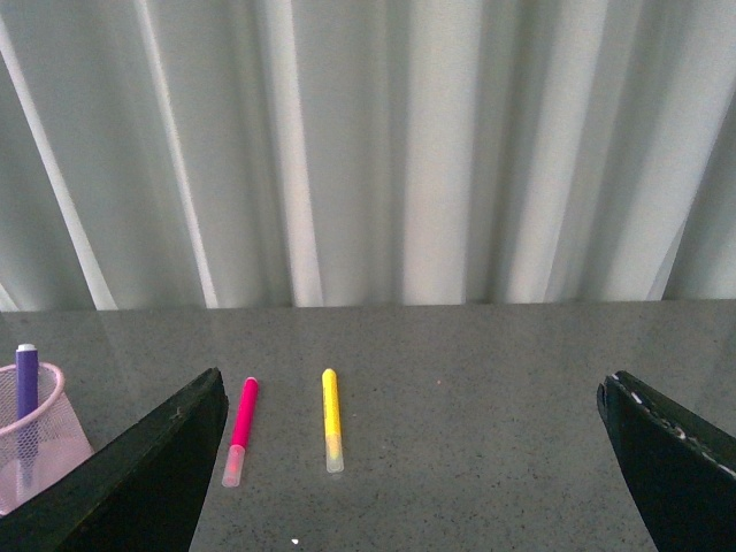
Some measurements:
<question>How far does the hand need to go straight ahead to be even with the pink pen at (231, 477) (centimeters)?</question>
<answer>18.7 cm</answer>
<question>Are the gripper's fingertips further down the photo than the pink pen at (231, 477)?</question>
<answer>nope</answer>
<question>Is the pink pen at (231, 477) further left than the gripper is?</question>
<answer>yep</answer>
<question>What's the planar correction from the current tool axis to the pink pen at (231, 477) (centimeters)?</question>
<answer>left by 13.0 cm / down by 28.5 cm</answer>
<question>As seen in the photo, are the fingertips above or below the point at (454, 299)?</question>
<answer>below</answer>
